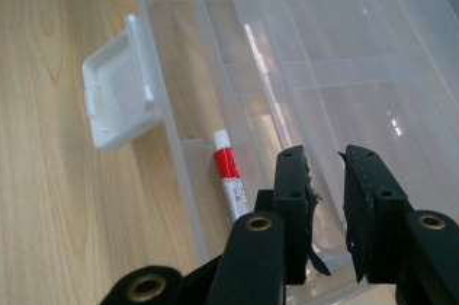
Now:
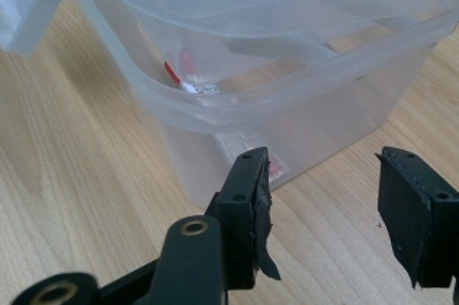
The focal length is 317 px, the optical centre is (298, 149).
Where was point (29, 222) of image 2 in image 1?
[69, 284]
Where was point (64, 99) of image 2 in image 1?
[119, 160]
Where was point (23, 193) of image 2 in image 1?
[69, 253]
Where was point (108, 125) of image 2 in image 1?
[150, 198]
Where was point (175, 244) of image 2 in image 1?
on the gripper
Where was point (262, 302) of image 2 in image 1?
out of view
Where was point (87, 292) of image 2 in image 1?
on the gripper
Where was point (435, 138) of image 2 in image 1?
hidden
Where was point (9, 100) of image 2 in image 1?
[74, 150]
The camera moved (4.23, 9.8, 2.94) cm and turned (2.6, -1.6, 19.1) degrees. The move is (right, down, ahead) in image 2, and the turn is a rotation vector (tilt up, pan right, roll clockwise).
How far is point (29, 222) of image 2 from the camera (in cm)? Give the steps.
Same point in image 1: (69, 284)
Lens distortion: small
Corrected for the turn = (69, 284) rotated by (-2.6, 1.6, -19.1) degrees = (136, 366)
Shift in y = 366 − 222 = 144 px
Pixels from centre = 366 − 149 = 217 px
Depth = (focal length × move down − pixels from centre × move ahead) / shift = (317 × 9.8 − 217 × 2.94) / 144 = (3106.6 − 637.98) / 144 = 2468.62 / 144 = 17.1 cm
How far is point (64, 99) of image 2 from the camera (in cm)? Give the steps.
Same point in image 1: (119, 160)
Lens distortion: small
Corrected for the turn = (119, 160) rotated by (-2.6, 1.6, -19.1) degrees = (145, 230)
Shift in y = 230 − 99 = 131 px
Pixels from centre = 230 − 149 = 81 px
Depth = (focal length × move down − pixels from centre × move ahead) / shift = (317 × 9.8 − 81 × 2.94) / 131 = (3106.6 − 238.14) / 131 = 2868.46 / 131 = 21.9 cm
